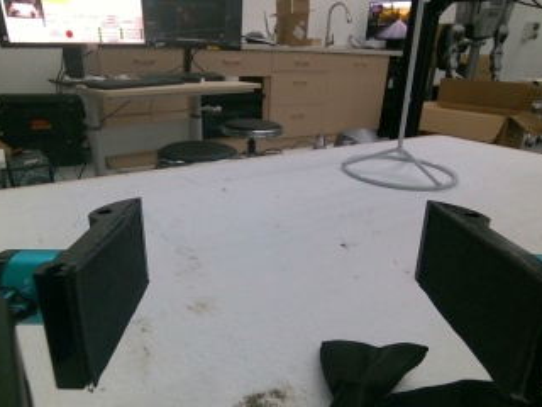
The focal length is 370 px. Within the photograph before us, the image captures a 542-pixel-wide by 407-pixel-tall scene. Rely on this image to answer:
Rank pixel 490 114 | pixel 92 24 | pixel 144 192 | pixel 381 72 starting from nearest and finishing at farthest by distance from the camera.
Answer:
1. pixel 144 192
2. pixel 92 24
3. pixel 490 114
4. pixel 381 72

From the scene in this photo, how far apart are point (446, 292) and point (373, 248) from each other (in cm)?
19.8

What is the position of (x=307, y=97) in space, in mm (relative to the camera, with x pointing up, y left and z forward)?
(847, -286, 2971)

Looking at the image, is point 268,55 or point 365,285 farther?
point 268,55

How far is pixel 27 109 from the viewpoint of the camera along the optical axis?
2133 millimetres

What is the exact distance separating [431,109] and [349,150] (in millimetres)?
1727

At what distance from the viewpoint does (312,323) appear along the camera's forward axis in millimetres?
203

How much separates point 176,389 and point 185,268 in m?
0.097

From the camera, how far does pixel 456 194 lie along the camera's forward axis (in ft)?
1.373

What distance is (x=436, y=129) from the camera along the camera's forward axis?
2096mm

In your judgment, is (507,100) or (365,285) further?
(507,100)

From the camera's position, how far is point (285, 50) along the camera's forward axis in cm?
270.4

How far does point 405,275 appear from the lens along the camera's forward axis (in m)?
0.255

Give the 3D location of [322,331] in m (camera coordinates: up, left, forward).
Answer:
(-0.068, -0.027, 0.197)

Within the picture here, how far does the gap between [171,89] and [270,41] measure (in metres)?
1.692

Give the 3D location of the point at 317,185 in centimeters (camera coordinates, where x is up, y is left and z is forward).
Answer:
(2.0, -5.2, 42.0)

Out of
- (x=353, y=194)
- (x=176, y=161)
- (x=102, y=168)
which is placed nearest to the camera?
(x=353, y=194)

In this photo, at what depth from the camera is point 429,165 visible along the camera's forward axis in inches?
20.48

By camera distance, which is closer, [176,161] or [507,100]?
[176,161]

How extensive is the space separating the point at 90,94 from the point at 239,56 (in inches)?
55.81

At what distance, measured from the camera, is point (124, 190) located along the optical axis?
0.377 m

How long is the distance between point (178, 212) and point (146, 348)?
0.166 m

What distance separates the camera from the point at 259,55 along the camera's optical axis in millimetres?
2647
